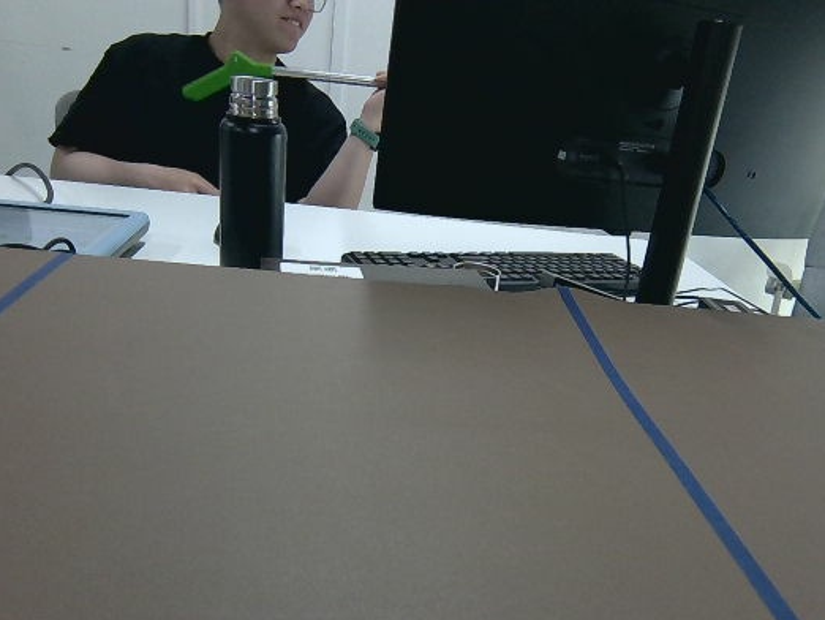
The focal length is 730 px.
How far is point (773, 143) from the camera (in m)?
0.78
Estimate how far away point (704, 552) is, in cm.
32.6
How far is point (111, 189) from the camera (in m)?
1.17
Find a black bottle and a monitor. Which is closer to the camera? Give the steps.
Black bottle: at (253, 135), depth ≈ 76.3 cm
Monitor: at (506, 87), depth ≈ 66.7 cm
Compare the depths: 66.7 < 76.3
Closer: monitor
